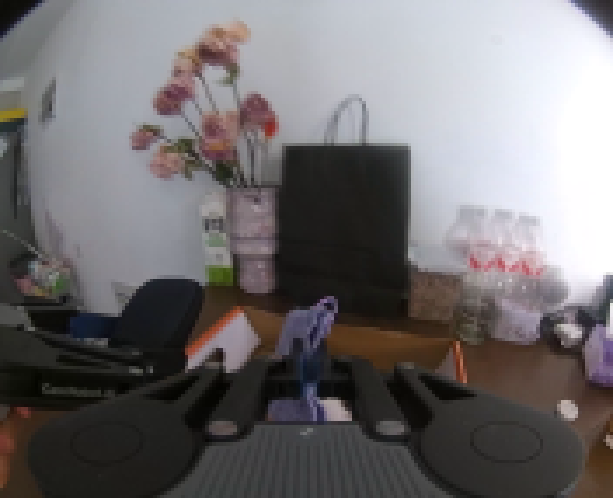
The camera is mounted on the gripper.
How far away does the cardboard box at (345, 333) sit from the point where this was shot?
15.6 inches.
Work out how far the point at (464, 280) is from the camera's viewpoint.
18.9 inches.
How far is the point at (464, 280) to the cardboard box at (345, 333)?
10.4 inches.
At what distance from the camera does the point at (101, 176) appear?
36.8 inches.
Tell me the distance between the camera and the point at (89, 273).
49.1 inches.
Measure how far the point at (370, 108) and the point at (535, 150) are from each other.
14.4 inches.
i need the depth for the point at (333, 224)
21.0 inches.
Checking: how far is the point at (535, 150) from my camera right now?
15.7 inches.
